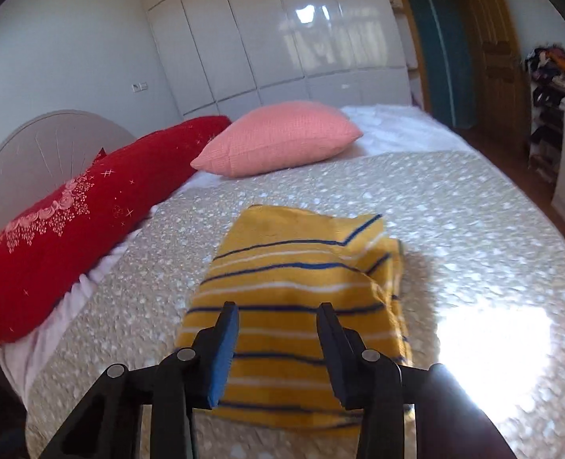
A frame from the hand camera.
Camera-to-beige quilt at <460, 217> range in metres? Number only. 0.295
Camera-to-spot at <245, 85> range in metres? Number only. 1.877
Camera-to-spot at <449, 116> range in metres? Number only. 2.206
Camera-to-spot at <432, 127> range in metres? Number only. 0.678
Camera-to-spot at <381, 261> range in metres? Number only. 0.242
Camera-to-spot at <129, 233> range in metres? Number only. 0.598
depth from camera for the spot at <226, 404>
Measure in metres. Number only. 0.155
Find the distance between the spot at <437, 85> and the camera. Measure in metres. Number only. 2.044
